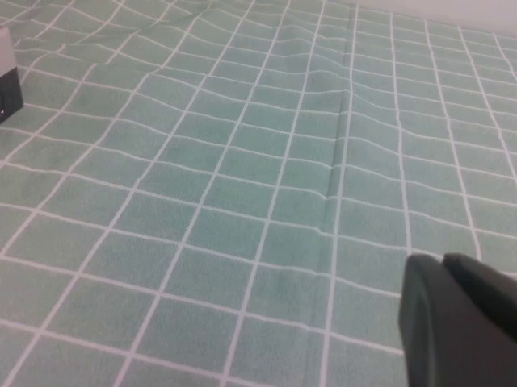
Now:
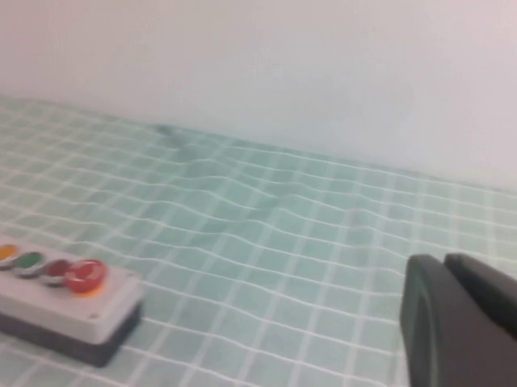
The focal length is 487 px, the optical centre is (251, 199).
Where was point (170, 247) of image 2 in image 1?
[63, 43]
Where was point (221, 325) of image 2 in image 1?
[129, 111]
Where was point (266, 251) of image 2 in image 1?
[185, 52]
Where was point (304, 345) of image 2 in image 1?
[231, 129]
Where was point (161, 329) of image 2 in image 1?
[50, 114]
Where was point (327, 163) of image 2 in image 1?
out of view
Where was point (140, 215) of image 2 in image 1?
[26, 15]
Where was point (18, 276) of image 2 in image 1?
out of view
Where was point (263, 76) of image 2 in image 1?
out of view
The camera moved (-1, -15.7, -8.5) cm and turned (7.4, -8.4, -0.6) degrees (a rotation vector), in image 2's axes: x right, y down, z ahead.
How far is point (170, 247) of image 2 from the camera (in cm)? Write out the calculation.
Same point in image 1: (63, 43)
Lens distortion: small
Corrected for the turn = (63, 43) rotated by (-7.4, 8.4, 0.6) degrees = (147, 114)
Shift in y = 114 - 247 = -133 px
Pixels from centre = 114 - 199 = -85 px
Depth = (focal length * move down - pixels from centre * move ahead) / shift = (487 * (-15.7) - (-85) * (-8.5)) / (-133) = (-7645.9 - 722.5) / (-133) = -8368.4 / (-133) = 62.9 cm
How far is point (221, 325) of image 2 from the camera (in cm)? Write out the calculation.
Same point in image 1: (129, 111)
Lens distortion: small
Corrected for the turn = (129, 111) rotated by (-7.4, 8.4, 0.6) degrees = (205, 175)
Shift in y = 175 - 325 = -150 px
Pixels from centre = 175 - 199 = -24 px
Depth = (focal length * move down - pixels from centre * move ahead) / shift = (487 * (-15.7) - (-24) * (-8.5)) / (-150) = (-7645.9 - 204) / (-150) = -7849.9 / (-150) = 52.3 cm
